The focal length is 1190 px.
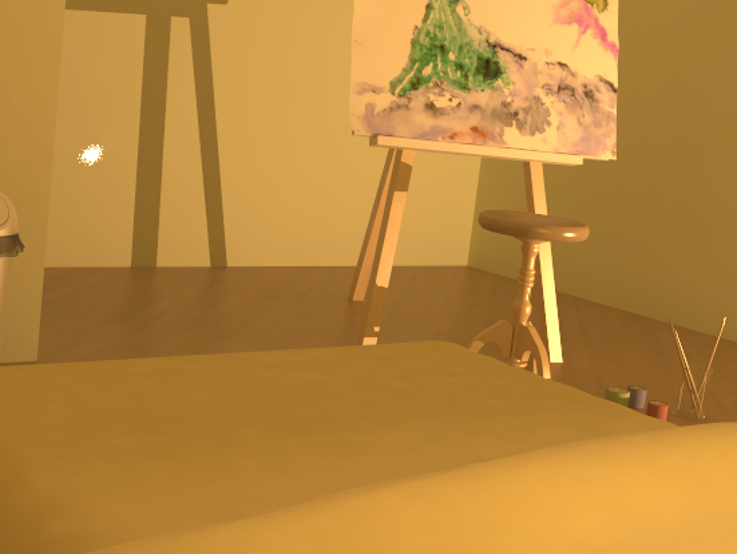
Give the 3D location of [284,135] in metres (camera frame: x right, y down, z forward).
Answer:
(-0.39, -0.66, 5.50)

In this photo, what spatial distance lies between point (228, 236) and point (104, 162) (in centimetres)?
71

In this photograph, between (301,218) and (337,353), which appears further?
(301,218)

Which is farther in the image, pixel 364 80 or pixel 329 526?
pixel 364 80

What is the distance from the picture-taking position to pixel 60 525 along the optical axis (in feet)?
4.09

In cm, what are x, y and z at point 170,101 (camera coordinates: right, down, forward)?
(-85, -76, 511)

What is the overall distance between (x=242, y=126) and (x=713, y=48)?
6.92ft

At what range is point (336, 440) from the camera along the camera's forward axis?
5.29 ft

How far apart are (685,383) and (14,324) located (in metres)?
2.02

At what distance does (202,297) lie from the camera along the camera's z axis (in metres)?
4.67

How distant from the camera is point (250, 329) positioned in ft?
13.8

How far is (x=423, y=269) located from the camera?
19.9ft

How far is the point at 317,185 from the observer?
223 inches

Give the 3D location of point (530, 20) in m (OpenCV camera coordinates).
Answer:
(0.57, -0.90, 4.15)

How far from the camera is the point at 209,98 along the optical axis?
5.22 m

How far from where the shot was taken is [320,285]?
5.25m

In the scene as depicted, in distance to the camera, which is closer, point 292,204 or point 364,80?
point 364,80

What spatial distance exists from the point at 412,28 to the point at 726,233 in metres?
1.92

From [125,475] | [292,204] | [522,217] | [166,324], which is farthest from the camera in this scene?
[292,204]

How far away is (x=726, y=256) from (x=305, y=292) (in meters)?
1.82

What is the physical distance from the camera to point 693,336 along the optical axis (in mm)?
5095

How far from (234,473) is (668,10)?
4427 millimetres

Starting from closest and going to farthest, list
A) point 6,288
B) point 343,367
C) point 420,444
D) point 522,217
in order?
point 420,444 → point 343,367 → point 6,288 → point 522,217
